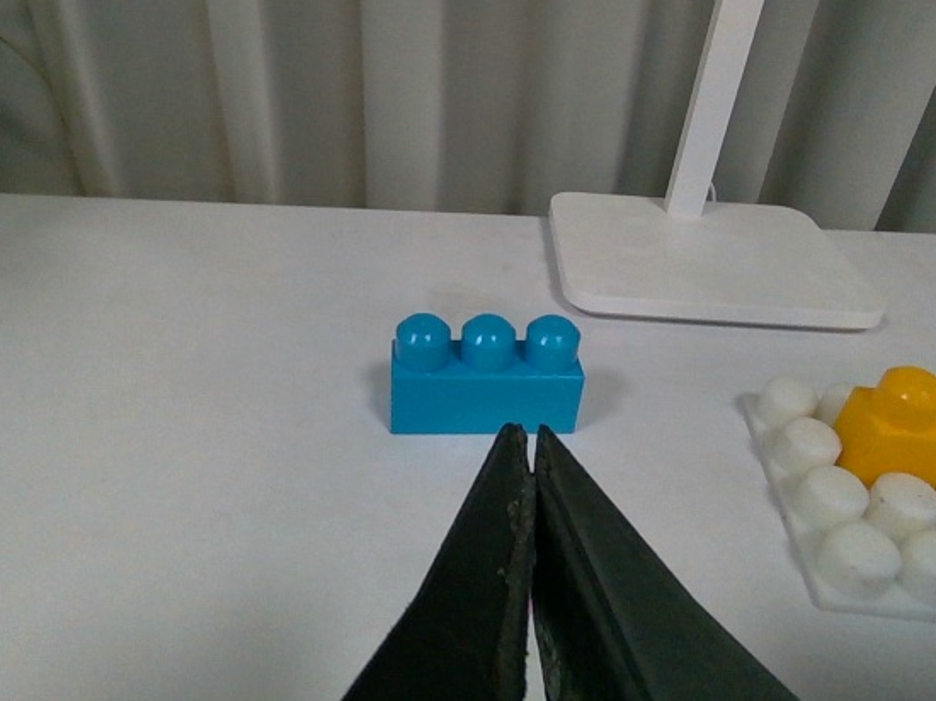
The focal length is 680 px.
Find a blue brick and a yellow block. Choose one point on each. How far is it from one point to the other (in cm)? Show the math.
Blue brick: pixel (479, 381), depth ≈ 33.6 cm
Yellow block: pixel (909, 424), depth ≈ 30.2 cm
Gap in the image plane ≈ 19.3 cm
Depth gap = 33.6 − 30.2 = 3.4 cm
Straight-line distance = √(gap in the image plane² + depth gap²) = √(19.3² + 3.4²) = 19.6 cm
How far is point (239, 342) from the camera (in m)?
0.418
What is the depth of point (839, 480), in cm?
30.4
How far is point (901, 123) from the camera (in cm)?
57.5
